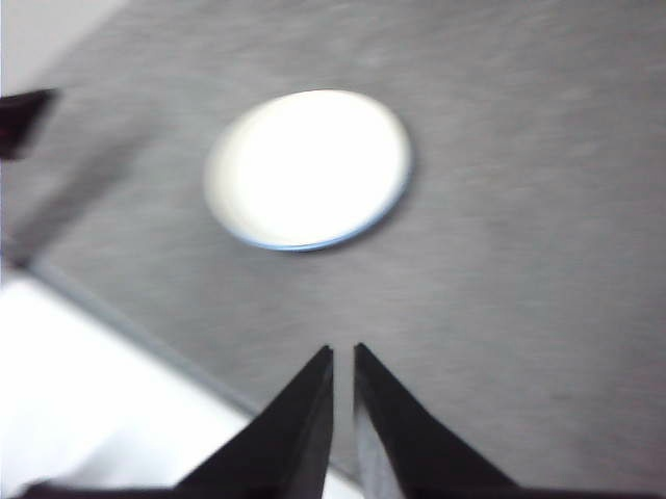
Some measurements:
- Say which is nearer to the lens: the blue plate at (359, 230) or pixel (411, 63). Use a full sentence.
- Of the blue plate at (359, 230) and pixel (411, 63), the shallower in depth is the blue plate at (359, 230).
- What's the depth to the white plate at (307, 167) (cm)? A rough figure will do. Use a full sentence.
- The z-distance from the camera to the white plate at (307, 167) is 52 cm.
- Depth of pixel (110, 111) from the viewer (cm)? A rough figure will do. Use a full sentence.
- Seen from the camera, pixel (110, 111) lies at a depth of 66 cm.
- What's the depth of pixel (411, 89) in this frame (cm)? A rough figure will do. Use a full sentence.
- The camera is separated from pixel (411, 89) by 56 cm.
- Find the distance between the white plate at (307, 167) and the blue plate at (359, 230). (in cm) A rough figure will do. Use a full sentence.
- Measured point to point, the white plate at (307, 167) and the blue plate at (359, 230) are 11 cm apart.
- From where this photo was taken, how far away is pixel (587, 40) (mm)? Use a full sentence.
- Looking through the camera, pixel (587, 40) is about 546 mm away.
